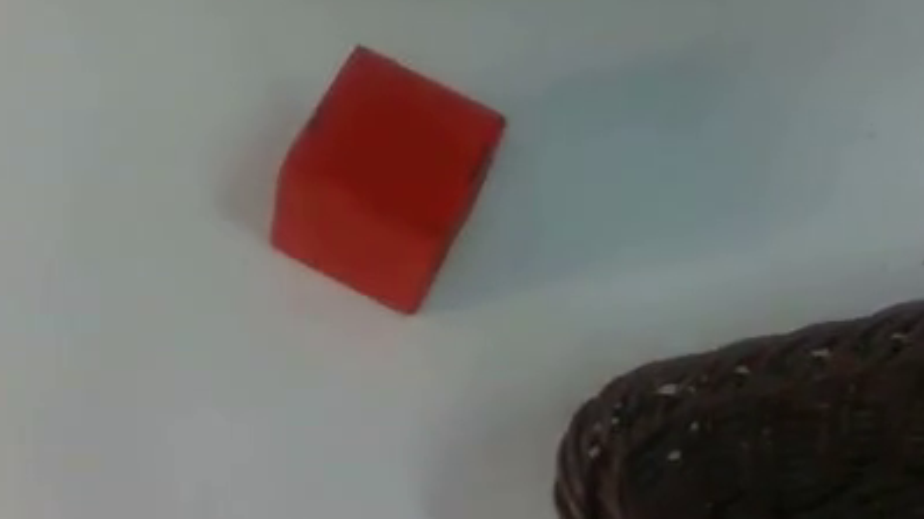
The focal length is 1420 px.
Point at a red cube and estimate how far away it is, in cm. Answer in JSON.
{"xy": [382, 180], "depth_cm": 39.3}
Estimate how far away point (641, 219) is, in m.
0.459
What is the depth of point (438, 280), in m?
0.436
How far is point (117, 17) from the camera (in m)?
0.463
